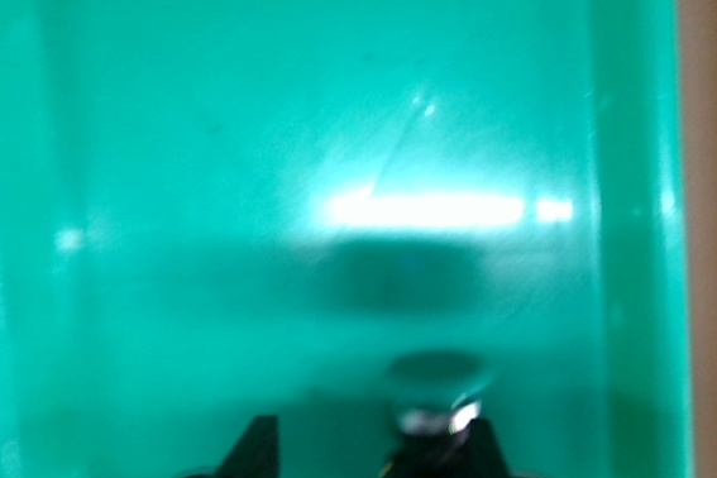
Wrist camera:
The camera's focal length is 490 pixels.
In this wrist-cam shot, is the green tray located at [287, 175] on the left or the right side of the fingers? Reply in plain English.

To line up with the green tray located at [287, 175], the gripper must shift left.

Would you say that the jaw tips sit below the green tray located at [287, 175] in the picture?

Yes.

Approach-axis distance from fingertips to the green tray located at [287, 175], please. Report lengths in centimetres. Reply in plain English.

Depth-wise, along the approach, the green tray located at [287, 175] lies in front of the fingers by 3.8 centimetres.

